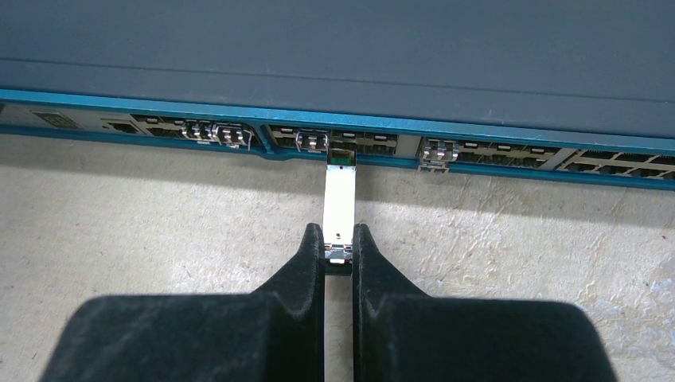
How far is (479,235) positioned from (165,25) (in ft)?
0.586

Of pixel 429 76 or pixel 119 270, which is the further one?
pixel 119 270

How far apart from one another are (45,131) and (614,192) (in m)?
0.299

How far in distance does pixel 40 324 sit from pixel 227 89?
0.462 ft

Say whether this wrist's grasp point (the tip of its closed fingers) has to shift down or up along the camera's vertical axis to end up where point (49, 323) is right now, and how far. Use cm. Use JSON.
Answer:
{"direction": "down", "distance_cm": 3.4}

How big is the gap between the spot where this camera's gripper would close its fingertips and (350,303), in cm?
2.5

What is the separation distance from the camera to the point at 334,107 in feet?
0.466

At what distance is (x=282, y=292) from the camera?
3.12 inches

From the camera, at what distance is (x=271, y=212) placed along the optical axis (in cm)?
17.3

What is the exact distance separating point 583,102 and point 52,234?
0.834 ft

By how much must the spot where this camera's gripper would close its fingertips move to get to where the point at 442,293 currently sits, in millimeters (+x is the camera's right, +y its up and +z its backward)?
(47, -18, -8)

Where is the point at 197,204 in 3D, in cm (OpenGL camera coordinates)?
(-7.5, -0.4, -17.6)

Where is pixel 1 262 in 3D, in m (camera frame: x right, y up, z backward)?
(-0.172, -0.033, -0.171)

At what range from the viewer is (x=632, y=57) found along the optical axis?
0.142m

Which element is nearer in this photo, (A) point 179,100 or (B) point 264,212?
(A) point 179,100

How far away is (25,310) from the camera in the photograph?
16.3 cm

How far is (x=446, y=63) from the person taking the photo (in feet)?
0.479

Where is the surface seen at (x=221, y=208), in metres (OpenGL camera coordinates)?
(-0.062, -0.006, -0.175)

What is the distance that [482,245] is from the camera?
0.530 feet

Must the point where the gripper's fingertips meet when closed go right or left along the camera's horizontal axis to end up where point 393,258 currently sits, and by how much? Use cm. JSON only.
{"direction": "right", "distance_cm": 2.5}

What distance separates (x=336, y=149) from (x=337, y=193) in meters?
0.021

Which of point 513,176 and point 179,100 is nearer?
point 179,100

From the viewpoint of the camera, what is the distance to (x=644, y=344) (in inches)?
5.69

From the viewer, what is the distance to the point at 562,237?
16.1 centimetres

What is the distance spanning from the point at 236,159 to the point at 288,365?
0.147m
